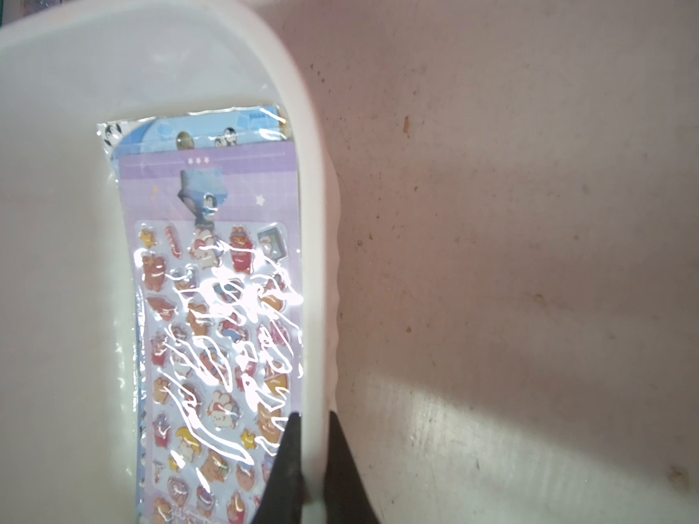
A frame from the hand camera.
sensor-to-point (x=91, y=374) distance	146 millimetres
depth reading for point (x=65, y=375)	138 millimetres
proximity winner point (x=312, y=498) vs point (x=223, y=283)	point (x=312, y=498)
